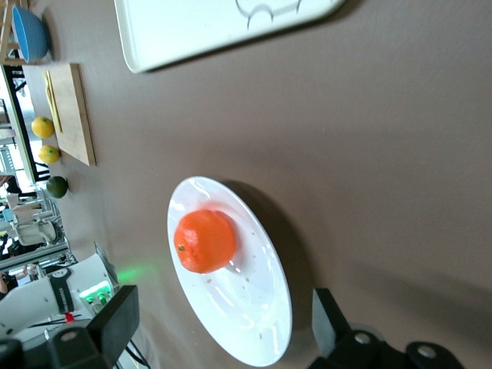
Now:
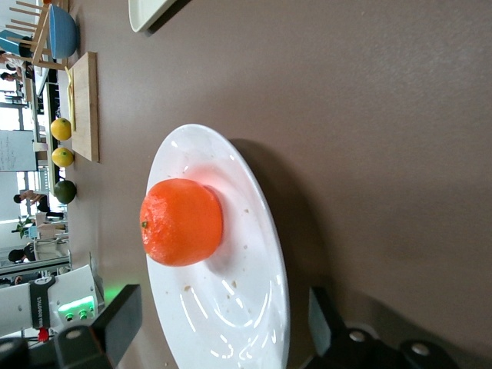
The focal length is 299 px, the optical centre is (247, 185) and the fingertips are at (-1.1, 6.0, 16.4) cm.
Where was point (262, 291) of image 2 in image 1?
[270, 285]
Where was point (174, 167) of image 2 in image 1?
[192, 199]
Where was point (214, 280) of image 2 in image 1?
[231, 276]
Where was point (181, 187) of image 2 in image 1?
[204, 220]
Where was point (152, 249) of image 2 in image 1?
[189, 264]
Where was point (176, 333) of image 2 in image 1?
[205, 312]
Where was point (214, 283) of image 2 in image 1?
[230, 277]
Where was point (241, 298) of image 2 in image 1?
[253, 289]
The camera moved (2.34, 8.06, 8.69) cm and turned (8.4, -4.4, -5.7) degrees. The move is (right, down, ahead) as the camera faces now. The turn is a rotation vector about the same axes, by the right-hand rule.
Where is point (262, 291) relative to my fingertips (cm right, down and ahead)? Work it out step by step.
Match in image 1: (270, 285)
Lens distortion: small
With the camera's turn undone = (270, 285) rotated by (-8.4, 4.4, 5.7) degrees = (282, 341)
Parallax in y = 341 - 291 = 50 px
Pixels from centre = 341 - 185 = 156 px
Depth = (focal length · move down - pixels from centre · move ahead) / parallax = (299 · 8.06 - 156 · 8.69) / 50 = (2409.94 - 1355.64) / 50 = 1054.3 / 50 = 21.1 cm
Right of the camera = (x - centre x) · depth / focal length = (262 - 247) · 21.1 / 299 = 1.1 cm
Down from the camera = (y - centre y) · depth / focal length = (291 - 185) · 21.1 / 299 = 7.5 cm
Offset = (right, down, depth) - fingertips = (1.1, 7.5, 21.1) - (-1.1, 6.0, 16.4) = (2.2, 1.5, 4.7) cm
Would the fingertips close on that exact spot? no
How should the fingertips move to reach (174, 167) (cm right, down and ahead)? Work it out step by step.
Match in image 1: (192, 199)
Lens distortion: small
With the camera's turn undone = (192, 199) rotated by (-8.4, 4.4, 5.7) degrees = (211, 239)
Parallax in y = 239 - 167 = 72 px
Pixels from centre = 239 - 185 = 54 px
Depth = (focal length · move down - pixels from centre · move ahead) / parallax = (299 · 8.06 - 54 · 8.69) / 72 = (2409.94 - 469.26) / 72 = 1940.68 / 72 = 27.0 cm
Right of the camera = (x - centre x) · depth / focal length = (174 - 247) · 27.0 / 299 = -6.6 cm
Down from the camera = (y - centre y) · depth / focal length = (167 - 185) · 27.0 / 299 = -1.6 cm
Offset = (right, down, depth) - fingertips = (-6.6, -1.6, 27.0) - (-1.1, 6.0, 16.4) = (-5.5, -7.6, 10.6) cm
Would the fingertips close on that exact spot? no
